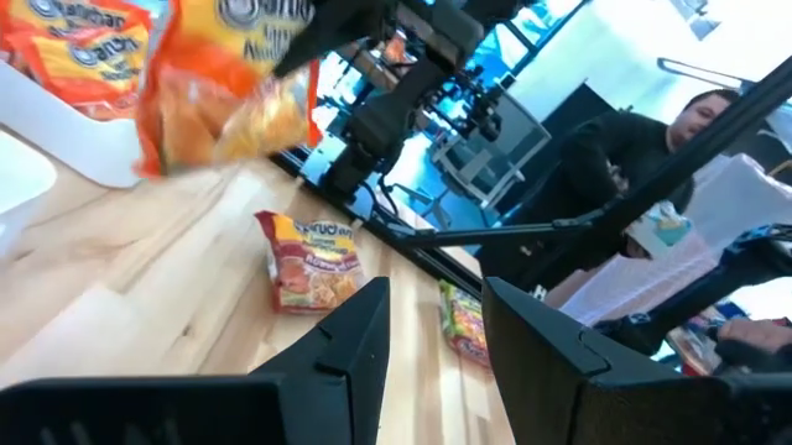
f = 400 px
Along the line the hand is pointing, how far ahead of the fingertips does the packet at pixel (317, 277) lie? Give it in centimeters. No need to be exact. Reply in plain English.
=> Moving straight along its axis, the tool tip reaches the level of the packet at pixel (317, 277) after 28 cm.
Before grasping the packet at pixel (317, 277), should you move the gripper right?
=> No.
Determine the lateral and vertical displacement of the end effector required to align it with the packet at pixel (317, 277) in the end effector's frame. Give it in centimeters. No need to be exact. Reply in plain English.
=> To center the packet at pixel (317, 277) on the tool axis, the gripper moves 10 cm to the left and 14 cm down.
